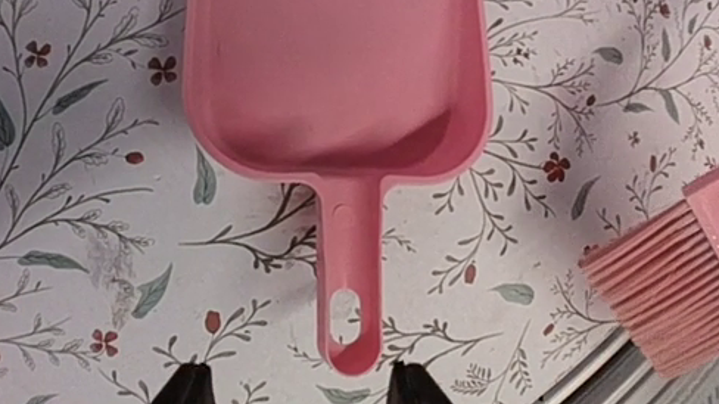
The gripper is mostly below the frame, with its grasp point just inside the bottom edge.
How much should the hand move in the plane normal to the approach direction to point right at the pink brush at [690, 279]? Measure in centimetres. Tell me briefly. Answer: You'd move 18.5 centimetres to the right and 5.5 centimetres down.
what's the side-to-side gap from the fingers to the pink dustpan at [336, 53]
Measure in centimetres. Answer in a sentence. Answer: The side-to-side move that centers the gripper on the pink dustpan at [336, 53] is 1.6 centimetres to the right.
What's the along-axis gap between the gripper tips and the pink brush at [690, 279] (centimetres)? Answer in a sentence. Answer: The forward distance from the fingertips along the tool axis to the pink brush at [690, 279] is 7.3 centimetres.
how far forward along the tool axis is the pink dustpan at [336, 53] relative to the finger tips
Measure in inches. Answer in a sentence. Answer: Projected onto the approach axis, the distance from the fingertips to the pink dustpan at [336, 53] comes to 6.6 inches.
